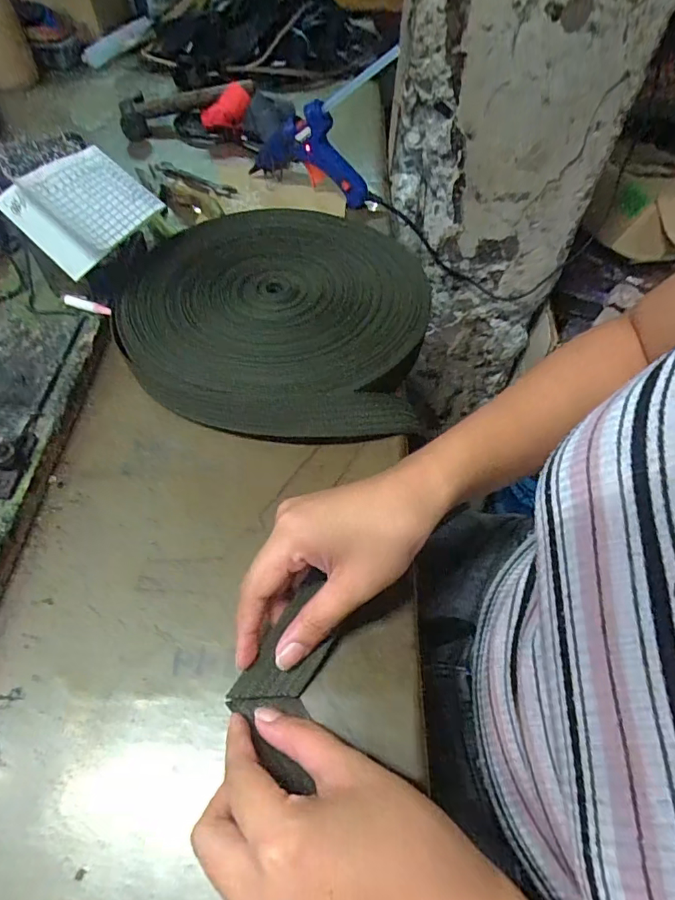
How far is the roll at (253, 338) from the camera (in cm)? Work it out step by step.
Endpoints: (113, 323), (429, 323)
Physical span ≈ 26.6 cm
Apparent span = 429 − 113 = 316 px
Focal length ≈ 490 px
Distance from the camera = focal length × physical span / apparent span = 490 × 26.6 / 316 = 41.2 cm
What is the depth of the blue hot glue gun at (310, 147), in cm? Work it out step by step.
Endpoints: (255, 157), (369, 199)
Physical span ≈ 13.7 cm
Apparent span = √((369 − 255)² + (199 − 157)²) = 121 px
Distance from the camera = focal length × physical span / apparent span = 490 × 13.7 / 121 = 55.5 cm
